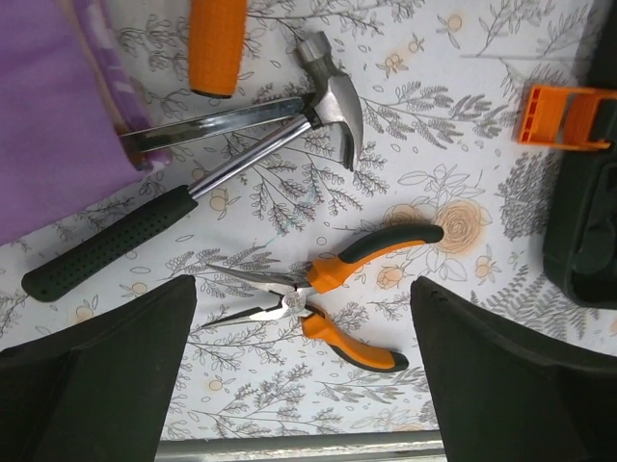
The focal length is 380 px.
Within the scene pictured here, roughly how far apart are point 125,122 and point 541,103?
0.241m

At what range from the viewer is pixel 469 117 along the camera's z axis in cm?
23.4

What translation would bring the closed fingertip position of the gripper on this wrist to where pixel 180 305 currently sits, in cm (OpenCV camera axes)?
(-4.2, 0.6, -1.7)

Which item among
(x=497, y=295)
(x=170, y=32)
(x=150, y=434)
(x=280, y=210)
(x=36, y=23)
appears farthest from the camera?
(x=497, y=295)

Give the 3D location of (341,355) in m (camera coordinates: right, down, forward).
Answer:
(0.021, 0.082, 0.256)

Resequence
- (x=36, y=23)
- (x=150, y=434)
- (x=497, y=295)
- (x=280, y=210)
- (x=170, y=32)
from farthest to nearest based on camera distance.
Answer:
(x=497, y=295)
(x=280, y=210)
(x=170, y=32)
(x=36, y=23)
(x=150, y=434)

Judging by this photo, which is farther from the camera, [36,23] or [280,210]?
[280,210]

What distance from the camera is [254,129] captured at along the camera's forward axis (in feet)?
0.700

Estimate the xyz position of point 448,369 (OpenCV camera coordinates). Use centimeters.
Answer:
(4.1, 3.9, 11.0)

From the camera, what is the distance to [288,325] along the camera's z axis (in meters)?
0.259

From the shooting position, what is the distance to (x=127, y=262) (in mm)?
224

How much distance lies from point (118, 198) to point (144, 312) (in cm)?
13.2

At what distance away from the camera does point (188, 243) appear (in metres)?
0.227

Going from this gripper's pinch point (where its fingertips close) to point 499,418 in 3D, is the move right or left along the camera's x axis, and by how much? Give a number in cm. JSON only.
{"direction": "right", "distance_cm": 4.5}

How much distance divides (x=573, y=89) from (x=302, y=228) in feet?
0.609

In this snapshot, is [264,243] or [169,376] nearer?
[169,376]

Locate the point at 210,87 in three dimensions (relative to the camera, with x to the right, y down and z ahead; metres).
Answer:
(-0.049, -0.073, 0.182)

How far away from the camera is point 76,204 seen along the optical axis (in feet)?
0.586

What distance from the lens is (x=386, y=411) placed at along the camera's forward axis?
0.993 ft

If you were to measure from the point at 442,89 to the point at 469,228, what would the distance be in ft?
0.316

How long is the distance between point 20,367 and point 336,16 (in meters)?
0.208

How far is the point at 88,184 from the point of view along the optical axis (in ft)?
0.561

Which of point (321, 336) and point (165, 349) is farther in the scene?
point (321, 336)

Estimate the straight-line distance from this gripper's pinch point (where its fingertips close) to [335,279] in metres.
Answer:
0.084

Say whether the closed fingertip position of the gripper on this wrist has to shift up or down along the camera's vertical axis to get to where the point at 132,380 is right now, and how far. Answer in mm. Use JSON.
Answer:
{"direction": "down", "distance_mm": 19}

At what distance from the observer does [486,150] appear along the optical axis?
0.244 meters

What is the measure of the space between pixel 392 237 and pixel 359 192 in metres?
0.035
